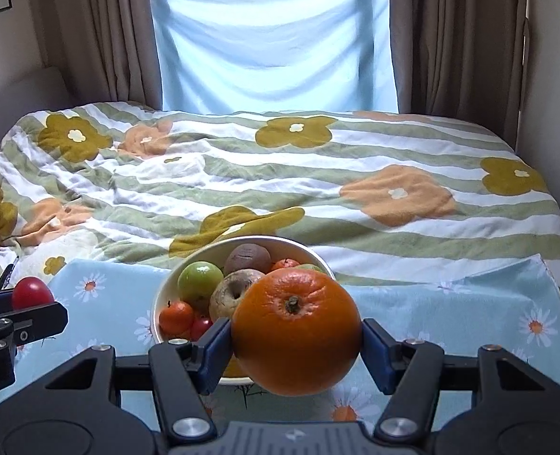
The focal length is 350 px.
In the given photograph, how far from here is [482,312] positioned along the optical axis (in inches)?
13.54

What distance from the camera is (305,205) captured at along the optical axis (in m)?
0.844

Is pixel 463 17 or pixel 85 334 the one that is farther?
pixel 463 17

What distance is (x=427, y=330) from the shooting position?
0.337m

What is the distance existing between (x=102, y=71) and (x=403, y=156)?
55.26 inches

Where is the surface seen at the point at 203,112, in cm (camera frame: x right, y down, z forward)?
(-38.1, -57.7, 167.8)

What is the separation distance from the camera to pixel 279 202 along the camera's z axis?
2.865 ft

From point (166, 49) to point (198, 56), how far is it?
17.5 centimetres

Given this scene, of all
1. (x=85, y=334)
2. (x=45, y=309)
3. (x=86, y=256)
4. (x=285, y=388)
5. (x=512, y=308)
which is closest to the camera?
(x=285, y=388)

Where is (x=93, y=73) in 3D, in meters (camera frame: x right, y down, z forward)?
(-0.910, -0.752, 1.425)

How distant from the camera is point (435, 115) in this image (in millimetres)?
1337

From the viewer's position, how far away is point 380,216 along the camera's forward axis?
0.765m

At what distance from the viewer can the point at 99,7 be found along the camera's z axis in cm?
121.6

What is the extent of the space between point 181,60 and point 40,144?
2.608ft

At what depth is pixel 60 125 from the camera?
1.157 m

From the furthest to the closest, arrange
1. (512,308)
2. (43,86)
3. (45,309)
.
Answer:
(43,86), (512,308), (45,309)

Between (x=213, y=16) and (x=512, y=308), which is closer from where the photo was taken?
(x=512, y=308)

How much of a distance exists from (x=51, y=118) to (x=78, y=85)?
44.7 cm

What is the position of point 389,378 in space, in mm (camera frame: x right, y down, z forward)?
(32, 44, 92)

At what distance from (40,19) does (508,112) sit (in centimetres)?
221.2

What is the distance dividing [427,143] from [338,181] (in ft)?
1.215

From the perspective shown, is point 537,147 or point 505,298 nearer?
point 505,298

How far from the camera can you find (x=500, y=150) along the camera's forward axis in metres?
1.012
